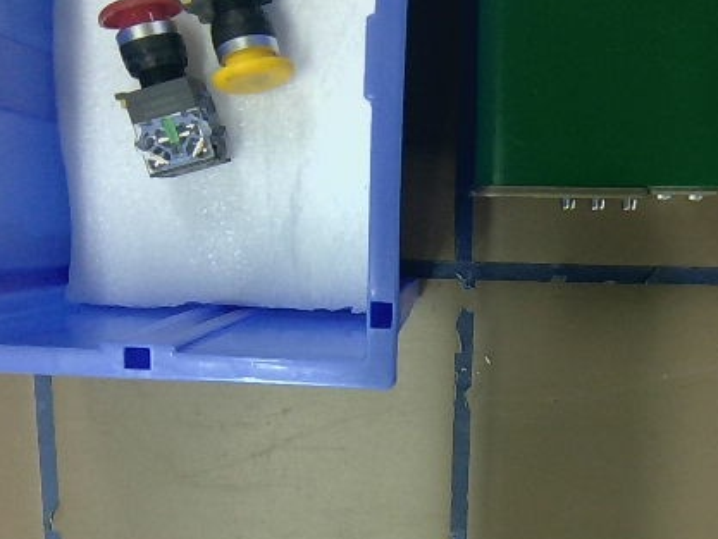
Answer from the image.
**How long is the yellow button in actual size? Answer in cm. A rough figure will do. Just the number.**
3

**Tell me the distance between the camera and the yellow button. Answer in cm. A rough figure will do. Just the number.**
37

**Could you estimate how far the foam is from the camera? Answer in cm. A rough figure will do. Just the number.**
40

